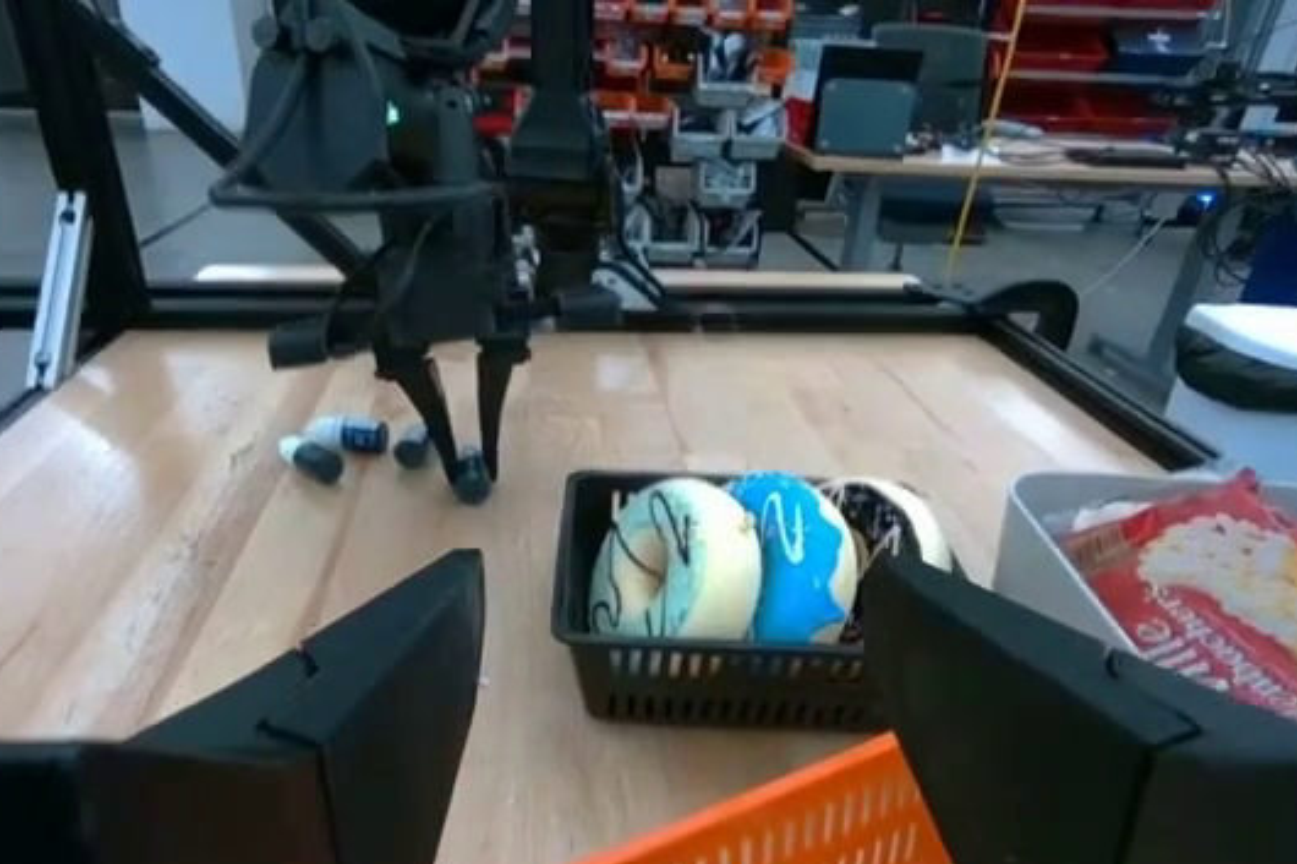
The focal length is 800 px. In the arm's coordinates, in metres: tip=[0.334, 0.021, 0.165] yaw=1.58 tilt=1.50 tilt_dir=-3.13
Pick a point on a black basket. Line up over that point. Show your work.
Black basket: pixel (652, 681)
Spot straight below the gripper: below the image
Gap right in the image ≈ 0.009 m
Gap up in the image ≈ 0.119 m
Image right, in the arm's axes = (cos(yaw), sin(yaw)) = (cos(1.58), sin(1.58)) = (-0.009, 1.000)
Image up, in the arm's axes = (-sin(yaw), cos(yaw)) = (-1.000, -0.009)
Move = gap right · image right + gap up · image up = 0.009 · (-0.009, 1.000) + 0.119 · (-1.000, -0.009) = (-0.119, 0.008) m
New position = tip + move = (0.334, 0.021) + (-0.119, 0.008) = (0.215, 0.029) m
Length of the move = √((-0.119)² + 0.008²) = 0.119 m
Already lined up (within 0.02 m)? 0.119 ≥ 0.02, so no
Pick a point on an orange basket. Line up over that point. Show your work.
Orange basket: pixel (825, 823)
Spot straight below the gripper: below the image
Gap right in the image ≈ 0.053 m
Gap up in the image ≈ 0.060 m
Image right, in the arm's axes = (cos(yaw), sin(yaw)) = (cos(1.58), sin(1.58)) = (-0.009, 1.000)
Image up, in the arm's axes = (-sin(yaw), cos(yaw)) = (-1.000, -0.009)
Move = gap right · image right + gap up · image up = 0.053 · (-0.009, 1.000) + 0.060 · (-1.000, -0.009) = (-0.060, 0.052) m
New position = tip + move = (0.334, 0.021) + (-0.060, 0.052) = (0.274, 0.073) m
Length of the move = √((-0.060)² + 0.052²) = 0.079 m
Already lined up (within 0.02 m)? 0.079 ≥ 0.02, so no
